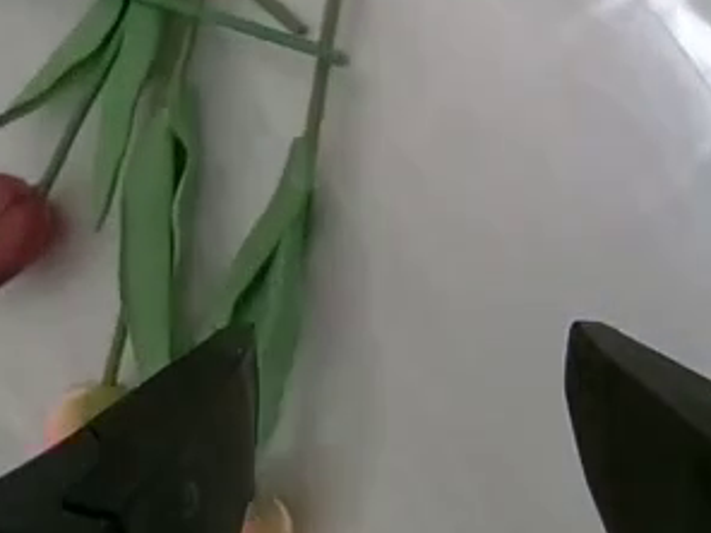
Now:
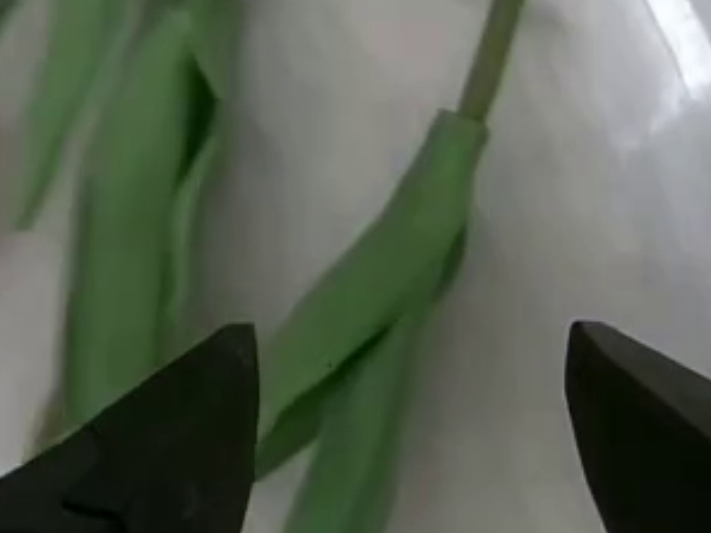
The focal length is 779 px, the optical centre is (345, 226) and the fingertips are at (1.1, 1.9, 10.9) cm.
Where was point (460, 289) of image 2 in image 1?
[325, 232]
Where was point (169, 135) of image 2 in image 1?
[165, 172]
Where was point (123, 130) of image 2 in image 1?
[143, 172]
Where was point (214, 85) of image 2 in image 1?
[185, 142]
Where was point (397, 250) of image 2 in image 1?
[282, 212]
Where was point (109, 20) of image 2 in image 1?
[132, 119]
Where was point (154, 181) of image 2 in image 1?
[161, 196]
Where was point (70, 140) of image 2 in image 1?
[119, 184]
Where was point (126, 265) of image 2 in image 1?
[151, 241]
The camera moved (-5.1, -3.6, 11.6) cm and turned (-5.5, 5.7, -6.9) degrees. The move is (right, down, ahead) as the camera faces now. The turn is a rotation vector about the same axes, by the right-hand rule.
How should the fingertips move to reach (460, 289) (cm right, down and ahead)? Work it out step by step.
Match in image 1: (325, 232)
Lens distortion: small
Corrected for the turn = (325, 232) rotated by (5.5, -5.7, 6.9) degrees = (251, 150)
Parallax in x = 251 − 460 = -209 px
Pixels from centre = 251 − 345 = -94 px
Depth = (focal length × move right − pixels from centre × move ahead) / parallax = (779 × (-5.1) − (-94) × 11.6) / (-209) = (-3972.9 − (-1090.4)) / (-209) = -2882.5 / (-209) = 13.8 cm
Right of the camera = (x − centre x) × depth / focal length = (460 − 345) × 13.8 / 779 = 2.0 cm
Down from the camera = (y − centre y) × depth / focal length = (289 − 226) × 13.8 / 779 = 1.1 cm
From the fingertips = (right, down, depth) − fingertips = (2.0, 1.1, 13.8) − (1.1, 1.9, 10.9) = (0.9, -0.8, 2.9) cm
Would closing now pinch that exact spot? no
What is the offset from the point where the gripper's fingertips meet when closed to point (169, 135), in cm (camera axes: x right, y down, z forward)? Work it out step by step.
Match in image 1: (165, 172)
Lens distortion: small
Corrected for the turn = (165, 172) rotated by (5.5, -5.7, 6.9) degrees = (91, 67)
Parallax in x = 91 − 169 = -78 px
Pixels from centre = 91 − 345 = -254 px
Depth = (focal length × move right − pixels from centre × move ahead) / parallax = (779 × (-5.1) − (-254) × 11.6) / (-78) = (-3972.9 − (-2946.4)) / (-78) = -1026.5 / (-78) = 13.2 cm
Right of the camera = (x − centre x) × depth / focal length = (169 − 345) × 13.2 / 779 = -3.0 cm
Down from the camera = (y − centre y) × depth / focal length = (135 − 226) × 13.2 / 779 = -1.5 cm
From the fingertips = (right, down, depth) − fingertips = (-3.0, -1.5, 13.2) − (1.1, 1.9, 10.9) = (-4.1, -3.4, 2.3) cm
Would closing now pinch that exact spot? no
